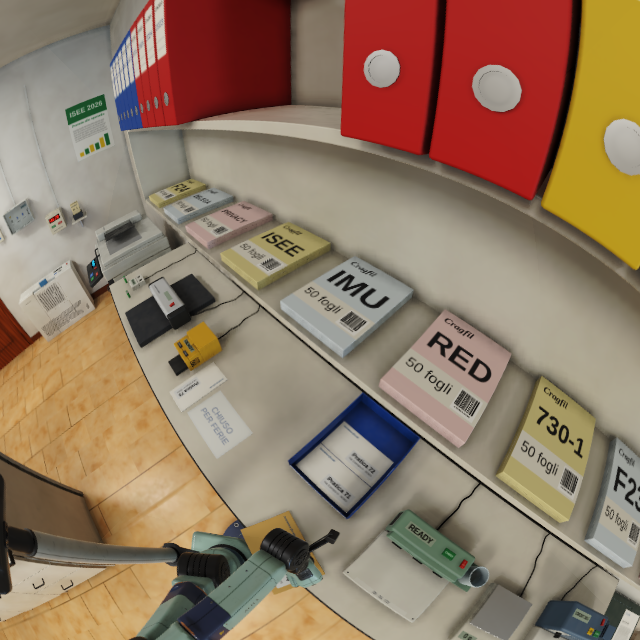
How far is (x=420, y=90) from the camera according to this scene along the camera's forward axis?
0.422 feet

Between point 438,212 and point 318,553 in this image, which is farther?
point 318,553

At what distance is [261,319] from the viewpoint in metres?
1.227

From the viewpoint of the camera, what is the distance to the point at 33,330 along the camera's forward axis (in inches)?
81.80

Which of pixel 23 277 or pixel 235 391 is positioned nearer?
pixel 235 391

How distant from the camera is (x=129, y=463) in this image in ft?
4.833

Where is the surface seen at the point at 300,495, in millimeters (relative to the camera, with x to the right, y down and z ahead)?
(-59, 531, 735)

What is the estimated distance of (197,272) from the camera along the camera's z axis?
4.810 ft

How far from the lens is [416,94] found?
13.2 centimetres

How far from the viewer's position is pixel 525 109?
92 millimetres

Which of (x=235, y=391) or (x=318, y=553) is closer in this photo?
(x=318, y=553)

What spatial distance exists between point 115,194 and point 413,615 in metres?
3.721

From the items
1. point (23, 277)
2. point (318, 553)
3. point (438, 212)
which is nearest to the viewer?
point (438, 212)

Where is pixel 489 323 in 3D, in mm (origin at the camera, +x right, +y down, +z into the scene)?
(334, 7, 485)

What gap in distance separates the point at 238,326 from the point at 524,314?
3.507ft

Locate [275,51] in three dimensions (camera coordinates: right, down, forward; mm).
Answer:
(-96, -581, 404)

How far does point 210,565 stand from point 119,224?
7.198 feet

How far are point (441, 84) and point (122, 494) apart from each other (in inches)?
89.61

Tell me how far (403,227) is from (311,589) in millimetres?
960

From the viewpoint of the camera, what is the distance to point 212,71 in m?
0.360

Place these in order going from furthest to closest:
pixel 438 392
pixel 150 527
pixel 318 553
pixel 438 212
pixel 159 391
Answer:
pixel 150 527 > pixel 159 391 > pixel 318 553 > pixel 438 212 > pixel 438 392

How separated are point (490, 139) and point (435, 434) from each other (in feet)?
1.309

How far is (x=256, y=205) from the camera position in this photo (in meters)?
0.878
